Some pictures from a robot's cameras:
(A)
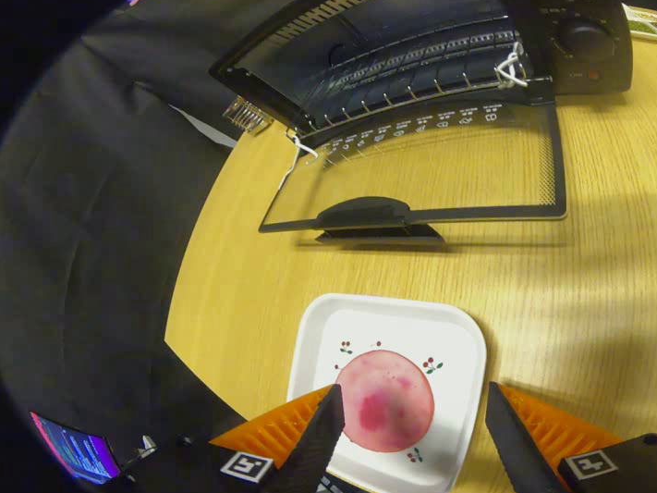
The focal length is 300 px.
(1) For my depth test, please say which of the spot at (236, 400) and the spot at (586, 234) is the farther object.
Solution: The spot at (236, 400).
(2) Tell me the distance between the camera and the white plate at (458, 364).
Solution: ~15.5 centimeters.
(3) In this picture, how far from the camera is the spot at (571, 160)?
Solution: ~15.2 centimeters.
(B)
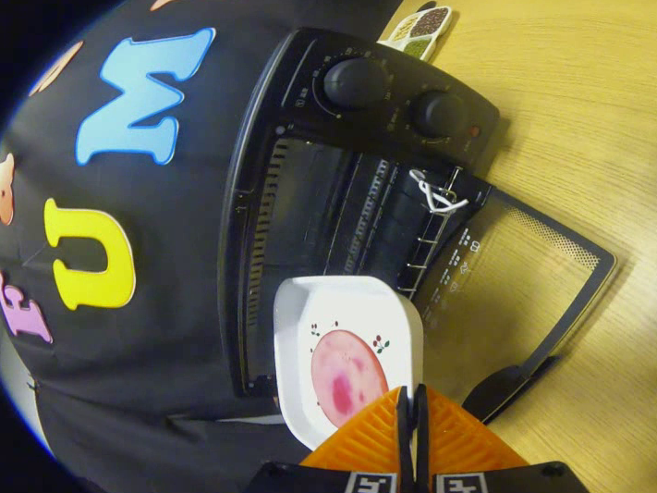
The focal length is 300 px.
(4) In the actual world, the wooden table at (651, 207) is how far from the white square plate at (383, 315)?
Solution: ~18.5 centimeters.
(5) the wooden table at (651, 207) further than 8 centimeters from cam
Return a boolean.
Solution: True
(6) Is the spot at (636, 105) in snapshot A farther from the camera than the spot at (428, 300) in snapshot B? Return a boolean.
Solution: False
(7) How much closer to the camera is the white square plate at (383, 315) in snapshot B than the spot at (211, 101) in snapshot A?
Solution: 63.7 centimeters.
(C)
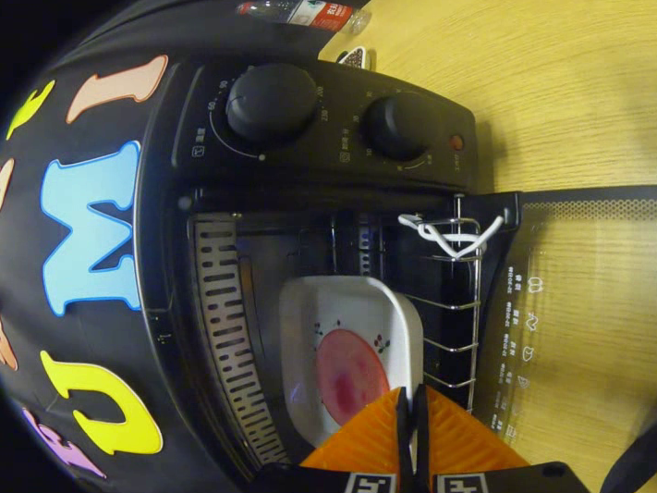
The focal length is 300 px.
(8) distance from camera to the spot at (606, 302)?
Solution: ~9.9 centimeters.
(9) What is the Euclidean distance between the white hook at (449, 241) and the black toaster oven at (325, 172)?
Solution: ~6.6 centimeters.
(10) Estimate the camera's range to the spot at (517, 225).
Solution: ~12.0 centimeters.
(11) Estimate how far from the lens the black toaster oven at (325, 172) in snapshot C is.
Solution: ~12.4 centimeters.
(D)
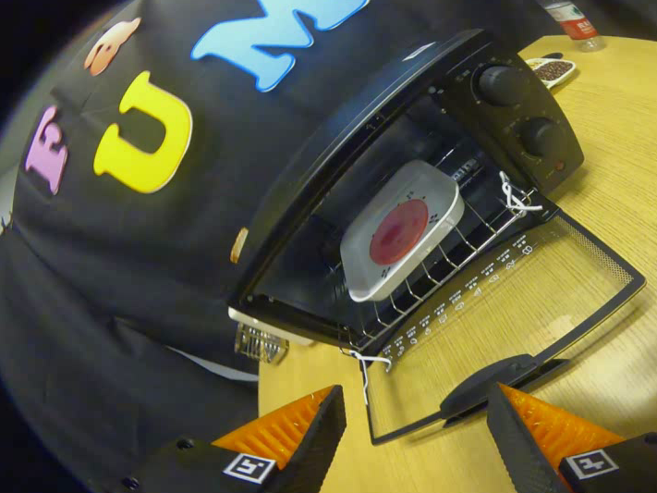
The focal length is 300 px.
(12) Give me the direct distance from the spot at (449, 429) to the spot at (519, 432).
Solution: ~16.6 centimeters.
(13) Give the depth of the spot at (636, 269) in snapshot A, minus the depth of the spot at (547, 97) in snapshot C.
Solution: -2.6 centimeters.
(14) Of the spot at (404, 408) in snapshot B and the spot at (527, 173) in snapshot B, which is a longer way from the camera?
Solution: The spot at (527, 173) in snapshot B.
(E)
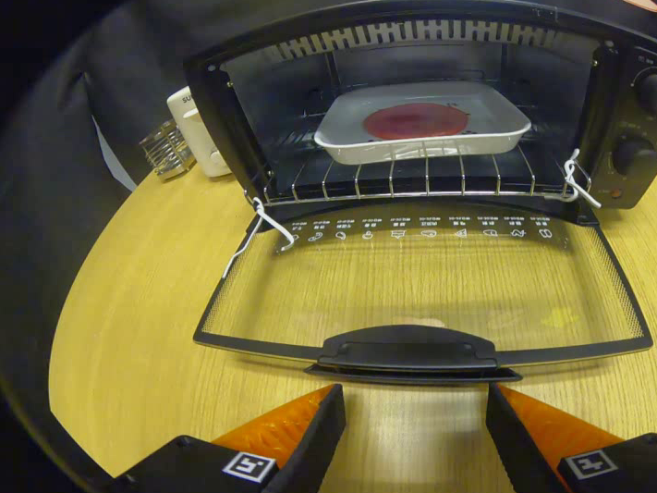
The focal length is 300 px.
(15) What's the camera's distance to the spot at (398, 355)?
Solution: ~11.9 centimeters.
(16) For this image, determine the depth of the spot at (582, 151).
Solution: ~14.3 centimeters.
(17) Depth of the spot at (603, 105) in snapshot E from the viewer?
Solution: ~10.8 centimeters.
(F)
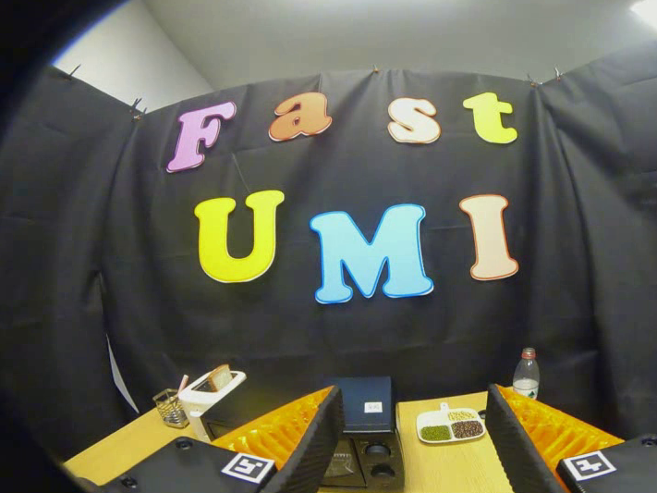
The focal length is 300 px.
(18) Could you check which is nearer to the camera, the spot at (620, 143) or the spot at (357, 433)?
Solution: The spot at (357, 433).
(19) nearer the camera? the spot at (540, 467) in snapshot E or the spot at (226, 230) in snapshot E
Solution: The spot at (540, 467) in snapshot E.
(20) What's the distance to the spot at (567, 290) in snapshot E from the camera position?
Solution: ~15.1 centimeters.
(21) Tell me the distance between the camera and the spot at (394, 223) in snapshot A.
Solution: ~17.3 centimeters.
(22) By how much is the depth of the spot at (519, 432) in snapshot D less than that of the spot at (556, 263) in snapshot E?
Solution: 9.5 centimeters.
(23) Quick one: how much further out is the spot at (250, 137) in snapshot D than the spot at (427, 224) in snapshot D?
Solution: ~38.6 centimeters.
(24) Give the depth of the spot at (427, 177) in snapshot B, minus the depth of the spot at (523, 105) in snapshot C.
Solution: 6.1 centimeters.
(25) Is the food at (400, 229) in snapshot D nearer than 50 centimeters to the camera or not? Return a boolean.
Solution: True
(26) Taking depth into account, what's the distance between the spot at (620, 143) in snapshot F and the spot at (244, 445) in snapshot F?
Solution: ~104.2 centimeters.
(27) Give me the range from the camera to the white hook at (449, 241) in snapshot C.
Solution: ~13.1 centimeters.
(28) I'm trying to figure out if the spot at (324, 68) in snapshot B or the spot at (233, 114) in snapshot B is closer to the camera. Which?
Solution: The spot at (324, 68) in snapshot B.
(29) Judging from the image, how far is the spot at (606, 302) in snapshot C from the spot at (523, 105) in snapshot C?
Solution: ~14.7 centimeters.
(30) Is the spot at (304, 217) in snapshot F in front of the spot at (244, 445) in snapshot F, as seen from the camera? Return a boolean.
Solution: False
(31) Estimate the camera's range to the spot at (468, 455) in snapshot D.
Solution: ~16.7 centimeters.
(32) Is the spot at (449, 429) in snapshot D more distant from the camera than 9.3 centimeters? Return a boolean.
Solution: True
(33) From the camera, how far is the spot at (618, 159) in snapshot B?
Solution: ~12.1 centimeters.
